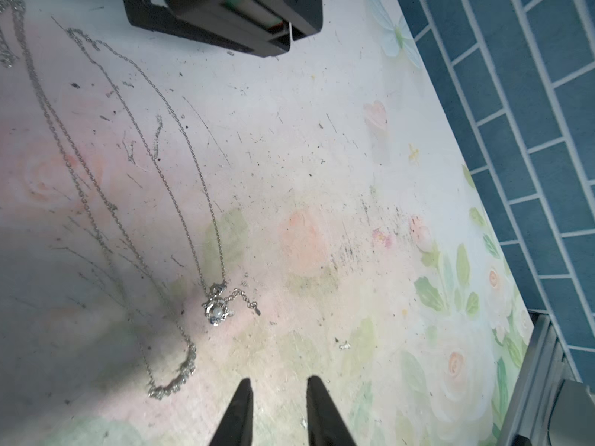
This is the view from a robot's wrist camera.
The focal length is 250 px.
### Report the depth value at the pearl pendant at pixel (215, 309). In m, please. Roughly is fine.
0.15

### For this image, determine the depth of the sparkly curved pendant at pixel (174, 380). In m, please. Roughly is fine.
0.13

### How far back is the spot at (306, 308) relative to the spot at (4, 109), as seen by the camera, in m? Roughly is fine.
0.07

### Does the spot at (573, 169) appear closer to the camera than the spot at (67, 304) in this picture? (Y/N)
N

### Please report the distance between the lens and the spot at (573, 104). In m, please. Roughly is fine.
0.33

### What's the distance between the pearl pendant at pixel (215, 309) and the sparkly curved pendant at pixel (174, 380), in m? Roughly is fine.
0.04

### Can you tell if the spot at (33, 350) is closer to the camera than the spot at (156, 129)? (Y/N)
Y

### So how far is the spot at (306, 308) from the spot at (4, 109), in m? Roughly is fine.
0.20

